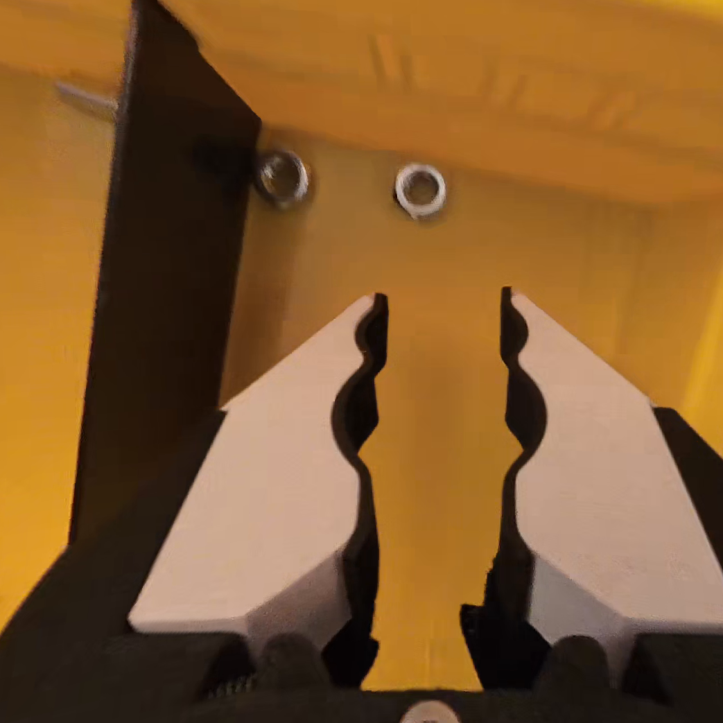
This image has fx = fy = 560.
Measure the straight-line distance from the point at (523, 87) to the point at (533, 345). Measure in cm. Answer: 5.3cm
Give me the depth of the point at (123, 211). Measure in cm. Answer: 11.9cm
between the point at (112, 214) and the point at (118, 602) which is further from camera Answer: The point at (112, 214)
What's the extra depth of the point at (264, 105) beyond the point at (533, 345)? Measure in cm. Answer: 5.6cm
